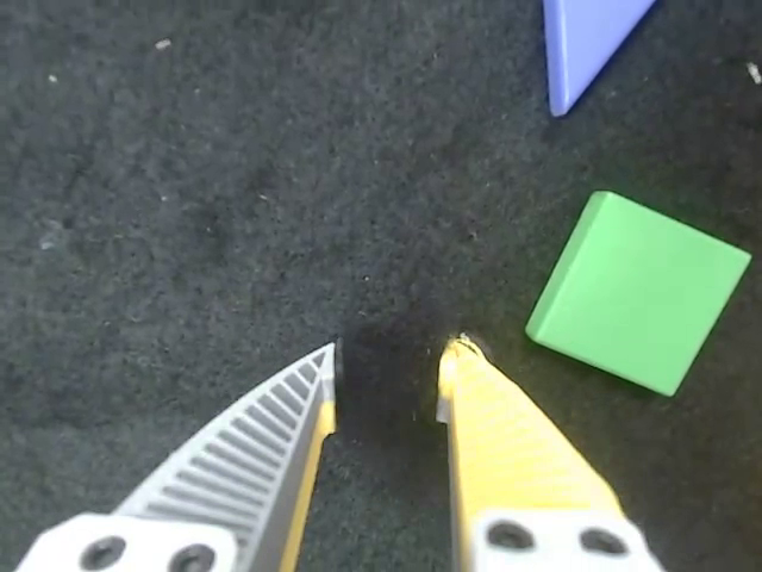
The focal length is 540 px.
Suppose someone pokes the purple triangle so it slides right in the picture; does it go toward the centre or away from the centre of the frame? Away from the centre
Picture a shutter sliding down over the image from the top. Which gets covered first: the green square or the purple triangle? The purple triangle
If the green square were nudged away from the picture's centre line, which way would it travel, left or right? Right
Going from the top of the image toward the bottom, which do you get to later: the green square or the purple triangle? The green square
